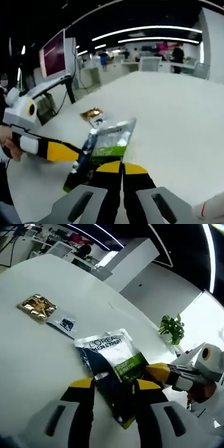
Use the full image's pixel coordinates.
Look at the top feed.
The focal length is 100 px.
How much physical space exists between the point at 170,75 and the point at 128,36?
3871mm

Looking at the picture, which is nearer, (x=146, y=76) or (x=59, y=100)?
(x=146, y=76)

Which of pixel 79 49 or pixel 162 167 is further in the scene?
pixel 79 49

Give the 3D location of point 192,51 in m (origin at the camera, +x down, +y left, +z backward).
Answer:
(-2.557, -3.169, -2.416)

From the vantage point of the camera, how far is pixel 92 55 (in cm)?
373.3

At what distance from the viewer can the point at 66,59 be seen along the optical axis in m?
0.389

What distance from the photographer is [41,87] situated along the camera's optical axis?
1.168ft

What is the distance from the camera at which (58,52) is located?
1.245ft

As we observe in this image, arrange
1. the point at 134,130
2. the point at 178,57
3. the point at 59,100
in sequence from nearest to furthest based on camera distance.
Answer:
the point at 134,130 < the point at 59,100 < the point at 178,57

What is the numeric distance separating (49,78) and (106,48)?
411.0 cm

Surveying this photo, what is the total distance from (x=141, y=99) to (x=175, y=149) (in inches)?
8.89

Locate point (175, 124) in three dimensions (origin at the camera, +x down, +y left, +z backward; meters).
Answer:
(0.029, -0.151, -0.202)

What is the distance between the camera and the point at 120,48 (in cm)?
356.2

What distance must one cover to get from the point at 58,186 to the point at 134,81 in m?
0.602

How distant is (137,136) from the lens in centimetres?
19.8

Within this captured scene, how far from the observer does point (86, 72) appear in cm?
316.2

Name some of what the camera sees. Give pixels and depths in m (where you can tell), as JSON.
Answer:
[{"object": "table", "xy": [190, 121], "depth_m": 0.193}, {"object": "large sachet", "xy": [105, 144]}]

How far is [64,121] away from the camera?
0.312 m
